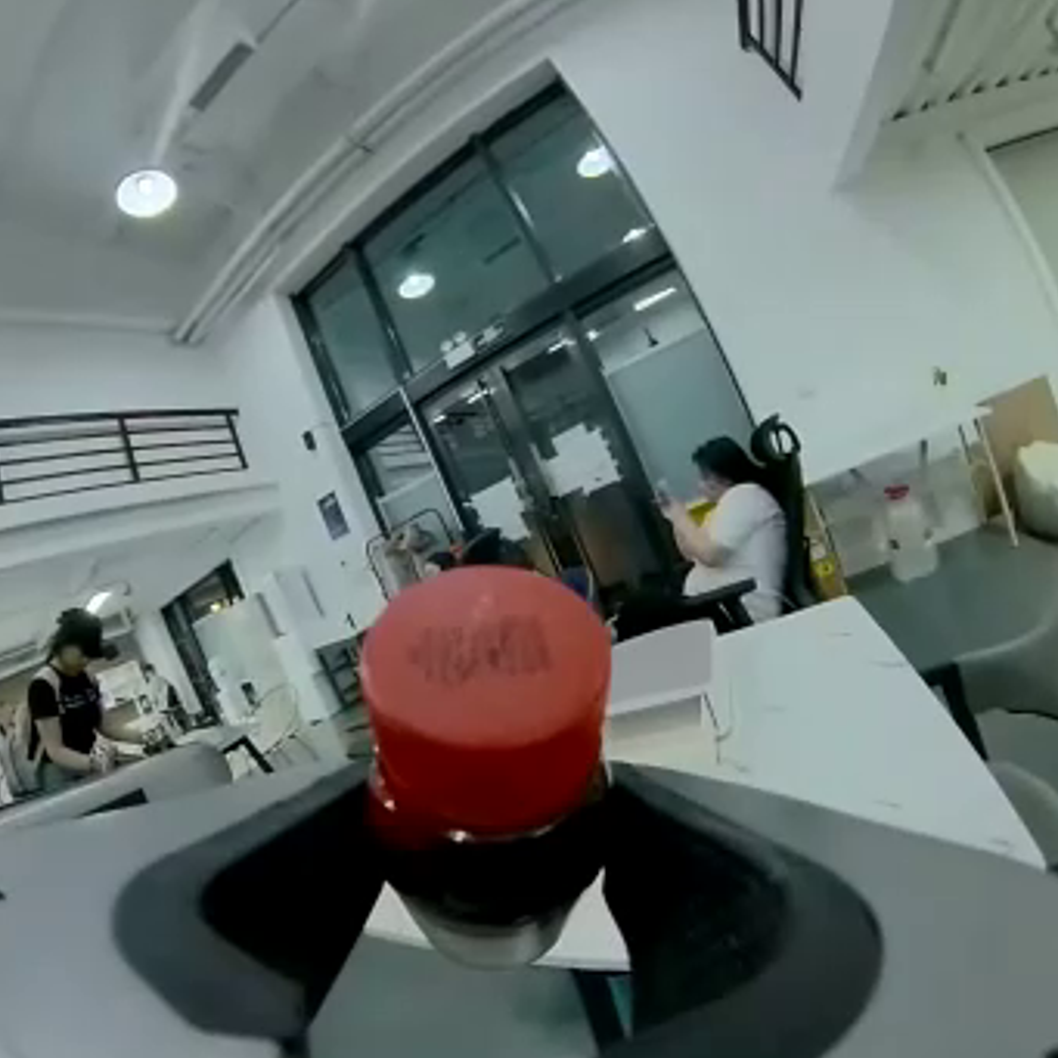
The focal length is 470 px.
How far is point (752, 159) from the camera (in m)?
2.424
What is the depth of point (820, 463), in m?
2.704
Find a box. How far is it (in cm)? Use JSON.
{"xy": [677, 671], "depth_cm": 64.6}
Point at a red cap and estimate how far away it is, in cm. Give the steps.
Pixel: (485, 705)
Edge pixels: (367, 707), (606, 707)
Span in pixels = 606 - 367 = 239 px
Physical span: about 5.3 cm
Distance from the camera = focal length * physical span / span in pixels = 470 * 5.3 / 239 = 10.4 cm
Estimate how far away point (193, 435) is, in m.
4.389
